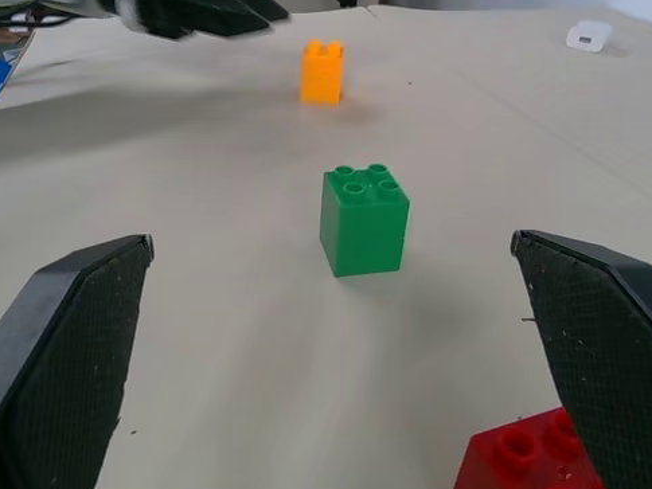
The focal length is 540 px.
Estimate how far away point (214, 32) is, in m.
0.385
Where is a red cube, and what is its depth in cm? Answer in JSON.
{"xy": [537, 480], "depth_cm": 12.1}
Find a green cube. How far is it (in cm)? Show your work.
Pixel: (362, 218)
Edge pixels: (364, 168), (364, 273)
Span in pixels = 273 - 168 = 105 px
Physical span: about 4.8 cm
Depth = focal length * physical span / span in pixels = 540 * 4.8 / 105 = 24.7 cm
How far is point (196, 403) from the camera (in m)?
0.180
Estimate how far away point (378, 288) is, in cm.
23.4
